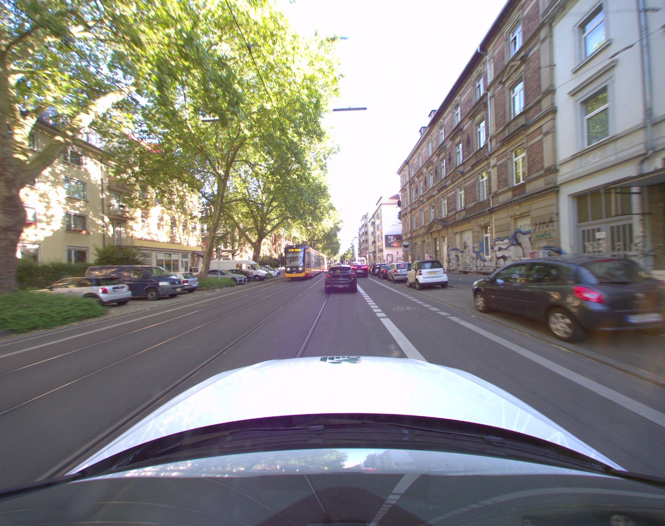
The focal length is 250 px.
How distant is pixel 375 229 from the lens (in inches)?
2775

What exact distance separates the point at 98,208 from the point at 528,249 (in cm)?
3385

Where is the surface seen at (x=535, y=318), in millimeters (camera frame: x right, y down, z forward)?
(4223, 1197, 5298)

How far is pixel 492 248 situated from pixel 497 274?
1197cm

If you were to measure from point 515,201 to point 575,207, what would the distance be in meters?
3.19

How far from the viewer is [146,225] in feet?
93.6

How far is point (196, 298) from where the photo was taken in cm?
1436

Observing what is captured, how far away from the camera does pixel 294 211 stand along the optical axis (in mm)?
27409

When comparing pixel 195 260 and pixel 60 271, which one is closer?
pixel 60 271

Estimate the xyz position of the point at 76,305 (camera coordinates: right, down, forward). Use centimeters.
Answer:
(-944, 156, 901)

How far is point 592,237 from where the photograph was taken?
406 inches

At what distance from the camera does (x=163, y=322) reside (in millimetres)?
7234

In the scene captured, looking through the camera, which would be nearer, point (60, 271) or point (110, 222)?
point (60, 271)

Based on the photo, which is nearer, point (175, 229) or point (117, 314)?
point (117, 314)

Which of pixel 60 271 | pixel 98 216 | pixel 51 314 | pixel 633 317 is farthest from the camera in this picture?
pixel 98 216

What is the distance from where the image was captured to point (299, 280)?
2395cm

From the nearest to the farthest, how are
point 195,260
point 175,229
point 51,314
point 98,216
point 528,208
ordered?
point 51,314
point 528,208
point 98,216
point 175,229
point 195,260

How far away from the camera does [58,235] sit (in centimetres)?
1940

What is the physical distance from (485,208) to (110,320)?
21.0 m

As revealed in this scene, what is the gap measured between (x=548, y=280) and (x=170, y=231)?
3898 cm

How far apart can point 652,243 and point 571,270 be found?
281 inches

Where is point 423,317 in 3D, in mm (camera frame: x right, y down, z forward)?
(2314, 1479, 6691)

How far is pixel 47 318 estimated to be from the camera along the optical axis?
778cm
